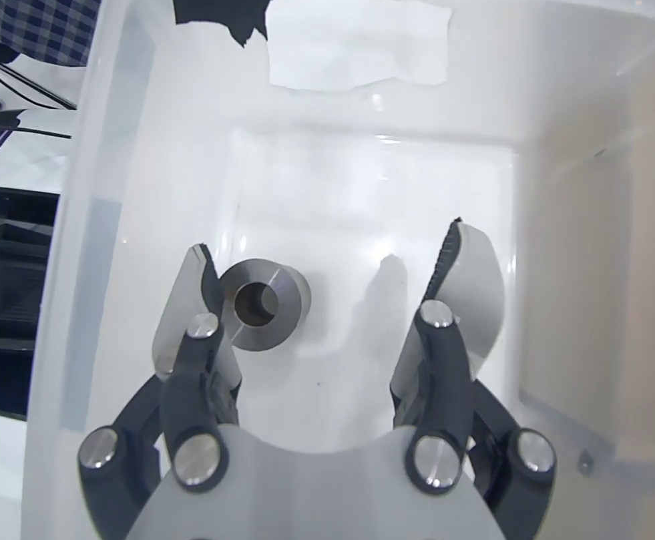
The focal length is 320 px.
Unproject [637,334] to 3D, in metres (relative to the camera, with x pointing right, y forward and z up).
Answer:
(0.105, 0.102, -0.023)

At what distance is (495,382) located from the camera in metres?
0.18

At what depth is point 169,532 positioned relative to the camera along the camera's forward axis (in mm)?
52

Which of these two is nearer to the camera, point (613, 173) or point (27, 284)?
point (613, 173)

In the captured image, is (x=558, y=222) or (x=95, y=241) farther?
(x=558, y=222)

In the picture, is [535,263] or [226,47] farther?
[535,263]

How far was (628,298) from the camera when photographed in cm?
10.7

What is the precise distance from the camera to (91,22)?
0.33 metres

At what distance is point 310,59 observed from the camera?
0.13 m

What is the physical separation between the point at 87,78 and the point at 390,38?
103 millimetres

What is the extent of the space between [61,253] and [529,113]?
0.20 meters

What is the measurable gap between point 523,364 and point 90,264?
0.648 ft

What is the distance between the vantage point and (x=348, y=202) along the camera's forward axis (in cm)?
18.4

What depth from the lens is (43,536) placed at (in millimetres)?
88

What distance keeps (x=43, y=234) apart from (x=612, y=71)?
0.73m

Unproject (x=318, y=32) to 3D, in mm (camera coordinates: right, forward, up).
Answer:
(-4, 111, 89)

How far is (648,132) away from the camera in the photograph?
0.10 meters

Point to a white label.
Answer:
(354,40)
